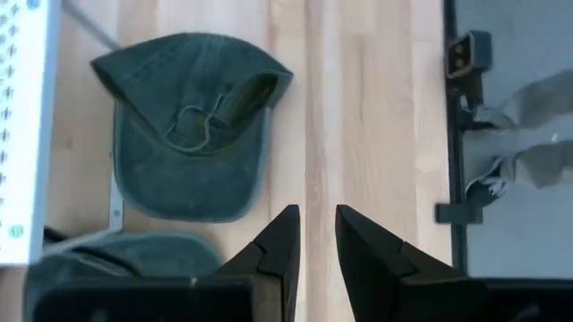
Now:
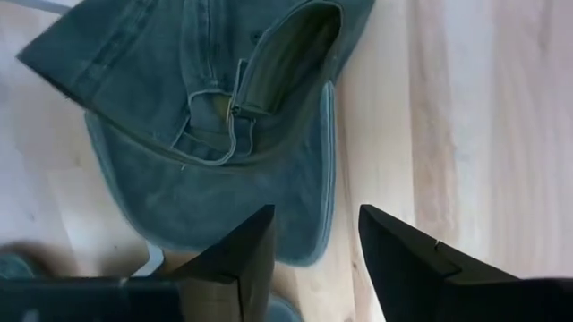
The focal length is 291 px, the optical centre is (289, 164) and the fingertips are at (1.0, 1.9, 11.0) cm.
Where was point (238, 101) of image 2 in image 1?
[216, 115]
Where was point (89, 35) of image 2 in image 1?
[133, 62]
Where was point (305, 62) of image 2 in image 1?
[253, 104]
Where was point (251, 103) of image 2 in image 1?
[223, 117]
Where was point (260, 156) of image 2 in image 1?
[218, 150]
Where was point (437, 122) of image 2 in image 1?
[318, 144]
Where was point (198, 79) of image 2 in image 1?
[194, 98]
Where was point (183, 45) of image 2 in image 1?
[191, 80]
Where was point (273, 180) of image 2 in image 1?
[226, 163]
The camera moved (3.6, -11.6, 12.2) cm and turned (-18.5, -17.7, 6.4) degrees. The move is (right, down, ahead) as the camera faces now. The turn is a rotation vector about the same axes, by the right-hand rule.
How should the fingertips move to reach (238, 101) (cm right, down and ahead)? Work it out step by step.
In image 1: (216, 115)
Lens distortion: small
Without the rotation = (216, 115) rotated by (18.5, 17.7, -6.4) degrees = (294, 16)
Parallax in y = 16 - 101 = -85 px
Pixels from centre = 16 - 164 = -148 px
Depth = (focal length * move down - pixels from centre * move ahead) / parallax = (291 * (-11.6) - (-148) * 12.2) / (-85) = (-3375.6 - (-1805.6)) / (-85) = -1570 / (-85) = 18.5 cm
Right of the camera = (x - centre x) * depth / focal length = (238 - 289) * 18.5 / 291 = -3.2 cm
Down from the camera = (y - centre y) * depth / focal length = (101 - 164) * 18.5 / 291 = -4.0 cm
From the fingertips = (right, down, depth) - fingertips = (-3.2, -4.0, 18.5) - (1.0, 1.9, 11.0) = (-4.2, -5.9, 7.5) cm
Would the fingertips close on that exact spot? no
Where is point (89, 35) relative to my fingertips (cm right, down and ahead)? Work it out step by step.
In image 1: (133, 62)
Lens distortion: small
Without the rotation = (133, 62) rotated by (18.5, 17.7, -6.4) degrees = (204, -25)
Parallax in x = 204 - 89 = 115 px
Pixels from centre = 204 - 289 = -85 px
Depth = (focal length * move right - pixels from centre * move ahead) / parallax = (291 * 3.6 - (-85) * 12.2) / 115 = (1047.6 - (-1037)) / 115 = 2084.6 / 115 = 18.1 cm
Right of the camera ≈ -12.5 cm
Down from the camera ≈ -8.2 cm
From the fingertips = (right, down, depth) - fingertips = (-12.5, -8.2, 18.1) - (1.0, 1.9, 11.0) = (-13.5, -10.1, 7.1) cm
Would the fingertips close on that exact spot? no
